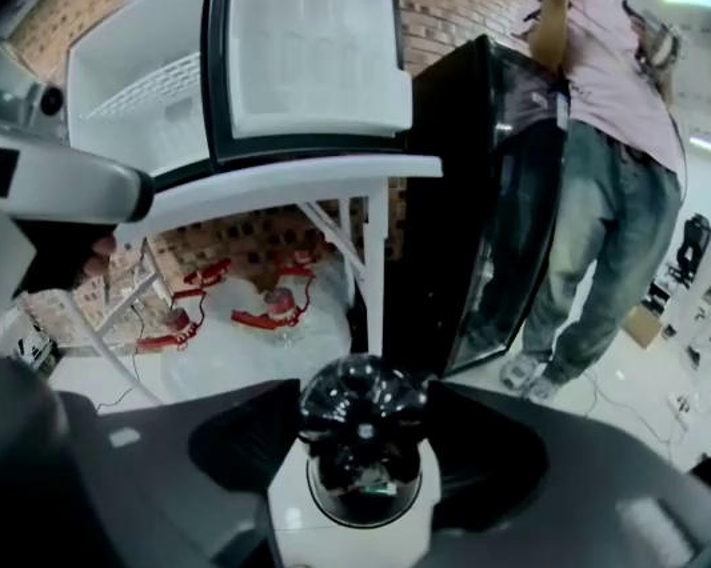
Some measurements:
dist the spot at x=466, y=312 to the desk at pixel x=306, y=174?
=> 546 millimeters
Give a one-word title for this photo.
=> Workspace
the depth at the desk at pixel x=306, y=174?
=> 137 millimeters
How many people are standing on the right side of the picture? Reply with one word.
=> One
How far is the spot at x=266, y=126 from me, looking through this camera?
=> 236 millimeters
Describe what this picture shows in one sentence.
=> A wide-angle view of a room with a white table holding an open white container with black edges, red items on clear plastic bags below it, and a person in jeans standing beside a black cabinet with a clear front.
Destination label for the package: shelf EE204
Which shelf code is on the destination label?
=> Shelf EE204
